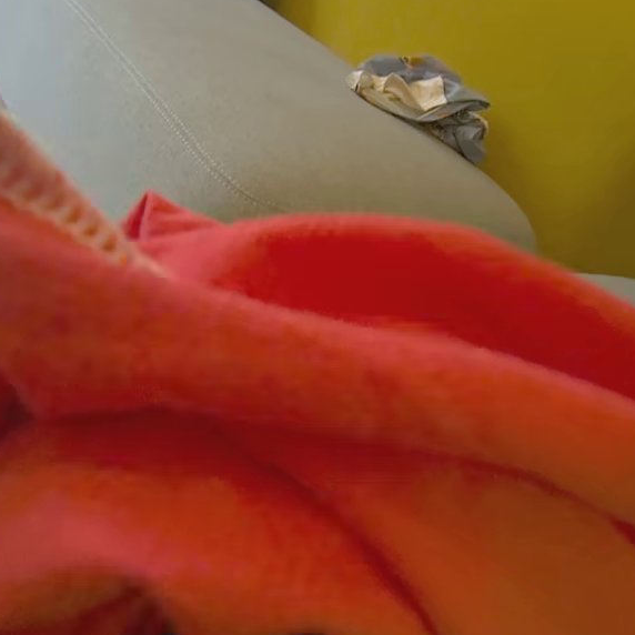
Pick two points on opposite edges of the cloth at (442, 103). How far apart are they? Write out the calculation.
Real span: about 18.7 cm
Edge pixels: (367, 60), (486, 129)
Span in pixels = sqrt((486 - 367)^2 + (129 - 60)^2) = 138 px
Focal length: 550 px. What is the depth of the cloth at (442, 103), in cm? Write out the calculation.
Depth = focal length * real span / span in pixels = 550 * 18.7 / 138 = 74.5 cm
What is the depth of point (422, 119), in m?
0.724
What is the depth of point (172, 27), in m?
0.752
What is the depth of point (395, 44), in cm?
94.0
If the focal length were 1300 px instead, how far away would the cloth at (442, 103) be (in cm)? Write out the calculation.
Depth = focal length * real span / span in pixels = 1300 * 18.7 / 138 = 176.2 cm
